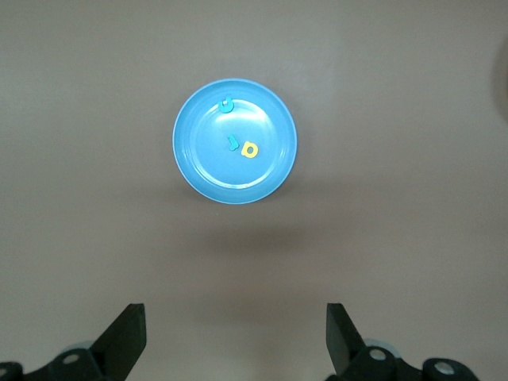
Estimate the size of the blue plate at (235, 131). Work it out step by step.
Physical size ≈ 19.7 cm
Edge pixels: (234, 78), (234, 203)
Apparent size = 203 − 78 = 125 px
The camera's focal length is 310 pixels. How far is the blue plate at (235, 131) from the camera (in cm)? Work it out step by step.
Distance from the camera = focal length × physical size ÷ apparent size = 310 × 19.7 ÷ 125 = 48.9 cm
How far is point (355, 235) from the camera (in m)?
0.546
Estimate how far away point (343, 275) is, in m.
0.562
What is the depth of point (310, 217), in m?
0.540
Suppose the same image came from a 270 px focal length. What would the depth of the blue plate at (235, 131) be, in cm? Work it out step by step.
Distance from the camera = focal length × physical size ÷ apparent size = 270 × 19.7 ÷ 125 = 42.6 cm
